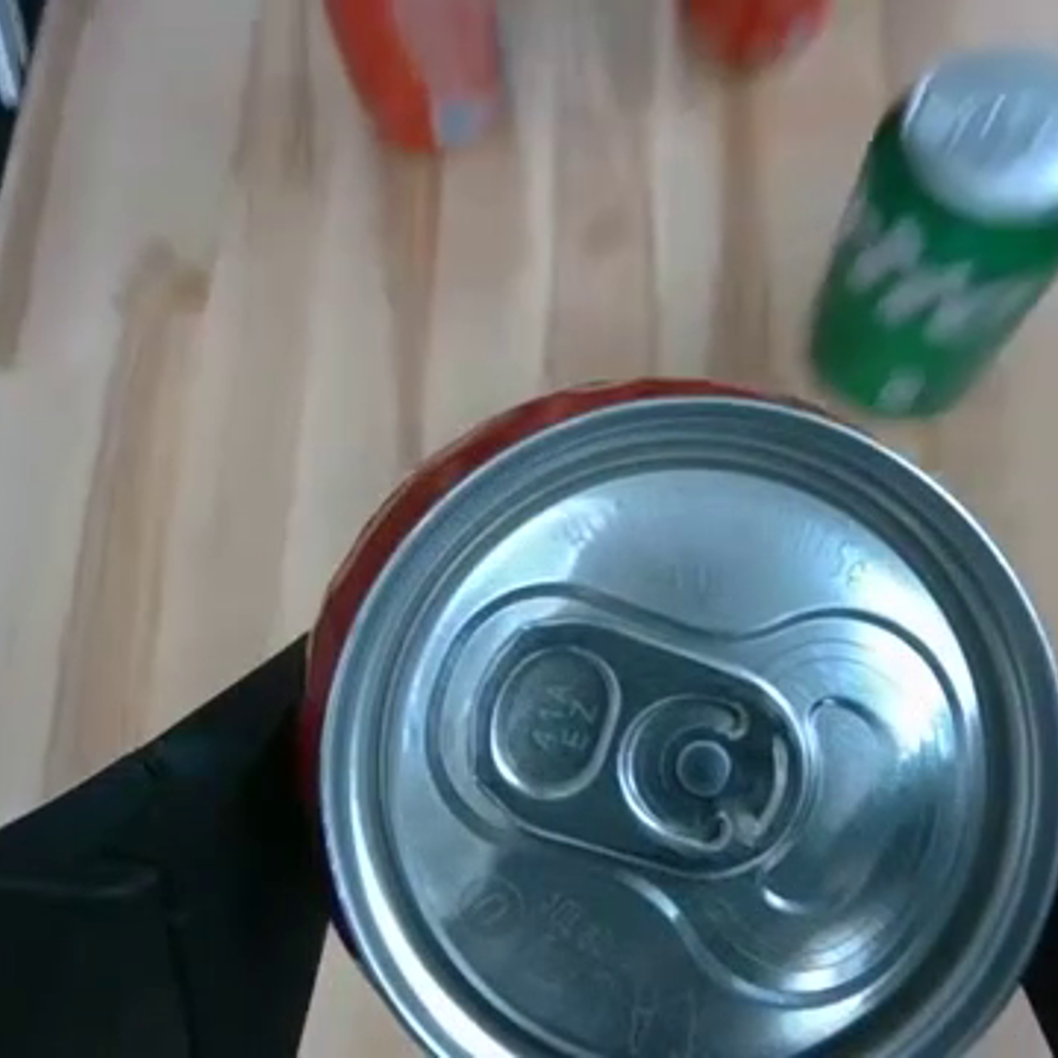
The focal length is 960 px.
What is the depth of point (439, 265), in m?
0.38
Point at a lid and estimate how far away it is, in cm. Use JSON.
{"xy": [697, 774], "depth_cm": 6.8}
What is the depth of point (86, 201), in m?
0.40
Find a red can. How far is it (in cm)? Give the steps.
Position in the image: (418, 45)
Edge pixels: (351, 74), (501, 74)
Size in pixels = 501 − 351 = 150 px
Physical size ≈ 5.7 cm
Distance from the camera = focal length × physical size ÷ size in pixels = 960 × 5.7 ÷ 150 = 36.5 cm
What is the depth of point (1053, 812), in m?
0.07
